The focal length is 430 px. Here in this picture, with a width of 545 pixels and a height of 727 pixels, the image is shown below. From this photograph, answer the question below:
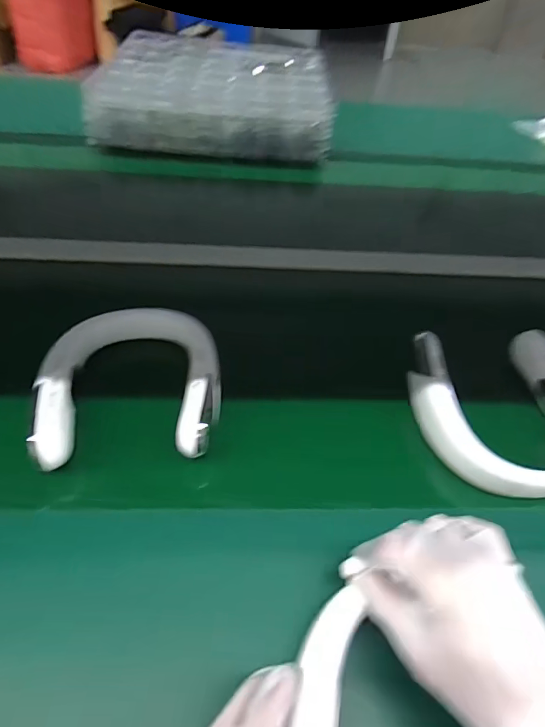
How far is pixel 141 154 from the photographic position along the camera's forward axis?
1001 mm

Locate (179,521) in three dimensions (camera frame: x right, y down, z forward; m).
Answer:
(-0.149, 0.255, 0.697)

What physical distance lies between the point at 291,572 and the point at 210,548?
0.145 m

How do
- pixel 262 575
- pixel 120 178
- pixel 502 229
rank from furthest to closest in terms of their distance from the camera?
pixel 502 229
pixel 120 178
pixel 262 575

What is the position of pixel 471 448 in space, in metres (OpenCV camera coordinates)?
(0.201, 0.086, 0.438)

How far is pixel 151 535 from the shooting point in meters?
0.671

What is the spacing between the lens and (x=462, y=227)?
5.138ft

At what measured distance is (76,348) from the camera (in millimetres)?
491

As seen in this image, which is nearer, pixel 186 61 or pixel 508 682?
pixel 508 682

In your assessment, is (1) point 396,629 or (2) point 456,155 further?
(2) point 456,155

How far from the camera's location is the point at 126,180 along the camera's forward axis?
3.428 ft

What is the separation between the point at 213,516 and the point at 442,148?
1.283m

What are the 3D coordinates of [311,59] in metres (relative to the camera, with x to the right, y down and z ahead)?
(0.105, -0.825, 1.176)

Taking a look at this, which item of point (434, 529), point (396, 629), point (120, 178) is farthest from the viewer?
point (120, 178)

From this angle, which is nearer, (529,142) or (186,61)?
(186,61)

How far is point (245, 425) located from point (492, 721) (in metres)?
0.601

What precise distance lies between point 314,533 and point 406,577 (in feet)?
1.622

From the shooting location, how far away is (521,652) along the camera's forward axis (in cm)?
25.4

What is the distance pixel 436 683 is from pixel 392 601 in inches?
1.90

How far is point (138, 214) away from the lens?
1116mm

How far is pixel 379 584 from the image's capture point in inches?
11.86

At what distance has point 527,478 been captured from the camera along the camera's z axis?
422mm

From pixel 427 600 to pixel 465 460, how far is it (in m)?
0.207
